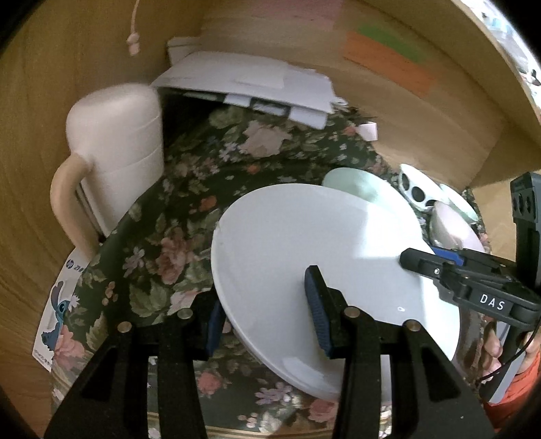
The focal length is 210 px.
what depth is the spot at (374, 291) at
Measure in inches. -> Maybe 5.4 in.
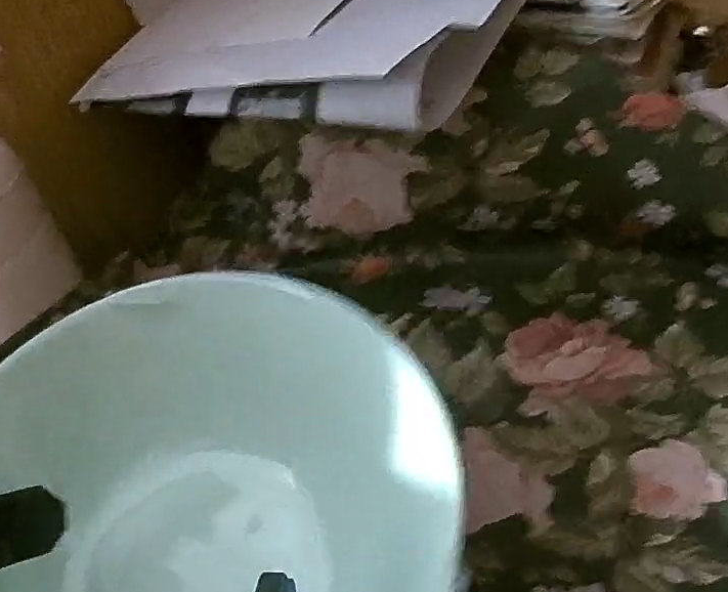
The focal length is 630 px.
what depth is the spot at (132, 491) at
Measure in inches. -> Maybe 6.4 in.
